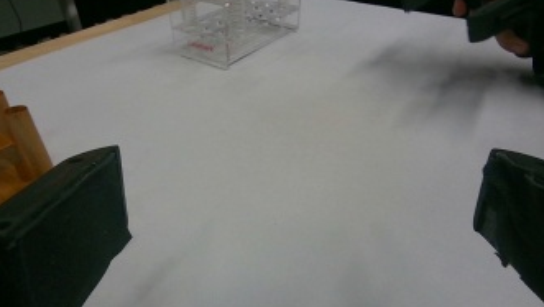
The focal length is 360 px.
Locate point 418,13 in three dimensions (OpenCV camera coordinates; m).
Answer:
(0.225, -0.216, 0.548)

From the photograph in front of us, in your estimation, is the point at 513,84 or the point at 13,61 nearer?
the point at 513,84

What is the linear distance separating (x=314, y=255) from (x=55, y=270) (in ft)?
0.50

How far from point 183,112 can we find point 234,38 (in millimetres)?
127

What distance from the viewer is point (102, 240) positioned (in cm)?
7.9

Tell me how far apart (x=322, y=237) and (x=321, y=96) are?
17.1cm

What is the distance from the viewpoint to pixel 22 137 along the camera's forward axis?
0.18 metres

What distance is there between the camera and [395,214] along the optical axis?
223mm

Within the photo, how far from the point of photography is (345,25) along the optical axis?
0.51 metres

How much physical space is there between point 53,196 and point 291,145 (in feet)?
0.73

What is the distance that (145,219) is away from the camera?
217 millimetres

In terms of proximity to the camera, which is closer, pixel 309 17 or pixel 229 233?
pixel 229 233

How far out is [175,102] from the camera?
1.080ft

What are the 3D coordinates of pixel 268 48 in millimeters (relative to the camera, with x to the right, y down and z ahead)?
(-4, -129, 436)

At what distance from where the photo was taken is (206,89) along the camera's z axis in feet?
1.15

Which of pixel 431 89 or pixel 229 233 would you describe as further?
pixel 431 89

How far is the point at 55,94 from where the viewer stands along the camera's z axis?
0.34 metres
